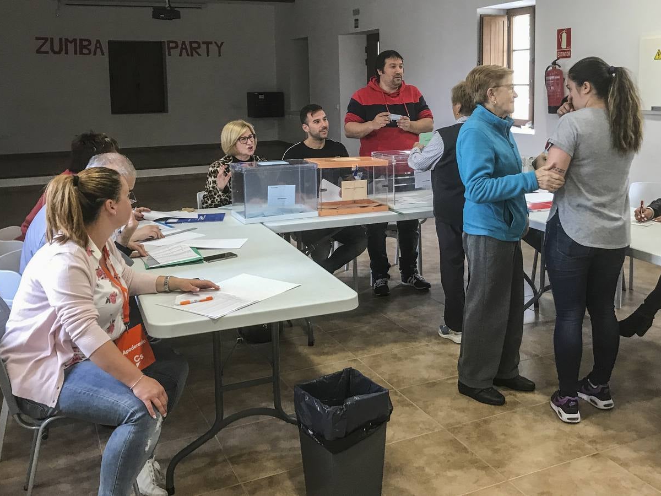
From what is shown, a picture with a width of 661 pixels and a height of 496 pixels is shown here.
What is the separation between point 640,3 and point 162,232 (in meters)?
4.54

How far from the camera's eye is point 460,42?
818 centimetres

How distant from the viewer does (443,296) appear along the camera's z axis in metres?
4.74

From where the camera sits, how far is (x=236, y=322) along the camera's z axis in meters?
2.22

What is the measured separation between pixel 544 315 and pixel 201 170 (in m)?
8.35

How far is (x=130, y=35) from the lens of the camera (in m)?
13.7

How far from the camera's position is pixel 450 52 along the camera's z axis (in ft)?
27.6

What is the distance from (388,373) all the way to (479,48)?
5.41 metres

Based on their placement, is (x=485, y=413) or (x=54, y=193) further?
(x=485, y=413)

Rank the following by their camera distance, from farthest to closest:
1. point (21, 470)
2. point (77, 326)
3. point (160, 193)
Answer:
point (160, 193) → point (21, 470) → point (77, 326)

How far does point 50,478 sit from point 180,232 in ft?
4.30

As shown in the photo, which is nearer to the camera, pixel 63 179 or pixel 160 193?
pixel 63 179

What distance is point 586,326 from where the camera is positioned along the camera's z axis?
13.6ft

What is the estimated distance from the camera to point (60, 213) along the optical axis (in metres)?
2.05

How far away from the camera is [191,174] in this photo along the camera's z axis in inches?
458

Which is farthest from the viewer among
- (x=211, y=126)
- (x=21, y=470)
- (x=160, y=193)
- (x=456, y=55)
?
(x=211, y=126)

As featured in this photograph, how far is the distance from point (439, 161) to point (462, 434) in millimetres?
1377

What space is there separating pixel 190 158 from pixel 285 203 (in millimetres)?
9567

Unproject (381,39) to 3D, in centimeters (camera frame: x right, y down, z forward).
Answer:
(73, -298, 998)

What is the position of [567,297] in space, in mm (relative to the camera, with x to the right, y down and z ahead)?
(966, 201, 2855)

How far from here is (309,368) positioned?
3585 mm

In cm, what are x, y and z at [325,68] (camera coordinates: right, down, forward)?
(-8, -307, 1190)

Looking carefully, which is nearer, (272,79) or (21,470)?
(21,470)
